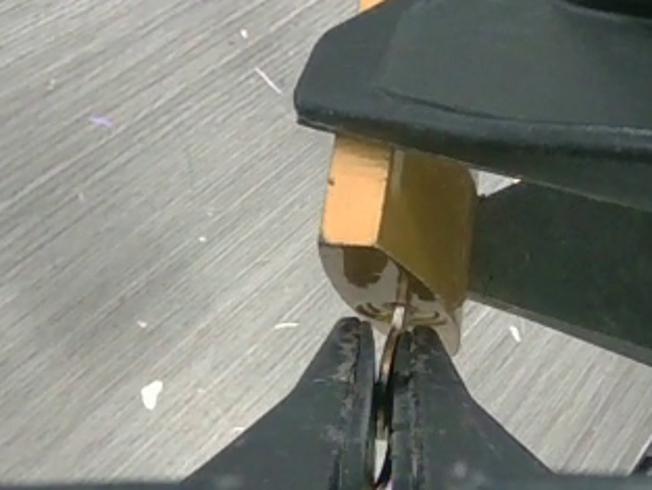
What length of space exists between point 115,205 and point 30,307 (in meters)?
0.053

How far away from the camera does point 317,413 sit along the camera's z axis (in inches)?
3.99

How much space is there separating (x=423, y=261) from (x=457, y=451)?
0.156 feet

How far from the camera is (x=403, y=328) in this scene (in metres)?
0.136

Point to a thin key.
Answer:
(394, 332)

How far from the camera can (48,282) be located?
34.5 centimetres

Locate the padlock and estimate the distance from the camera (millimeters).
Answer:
[396,217], 124 millimeters

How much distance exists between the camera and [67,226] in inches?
13.94

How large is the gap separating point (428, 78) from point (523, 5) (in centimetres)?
1.5

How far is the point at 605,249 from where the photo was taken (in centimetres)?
17.2

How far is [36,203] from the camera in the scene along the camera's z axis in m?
0.351

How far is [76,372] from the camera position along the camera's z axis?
0.340m

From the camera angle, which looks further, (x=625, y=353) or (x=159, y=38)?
(x=159, y=38)

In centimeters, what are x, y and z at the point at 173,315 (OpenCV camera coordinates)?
(-6.0, 2.8, 36.4)

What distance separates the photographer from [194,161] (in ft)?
1.269

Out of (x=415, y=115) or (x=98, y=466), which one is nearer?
(x=415, y=115)

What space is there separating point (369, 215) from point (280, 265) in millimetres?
274

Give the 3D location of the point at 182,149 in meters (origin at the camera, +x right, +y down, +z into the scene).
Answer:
(-0.060, -0.041, 0.386)

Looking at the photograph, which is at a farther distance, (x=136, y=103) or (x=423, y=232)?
(x=136, y=103)
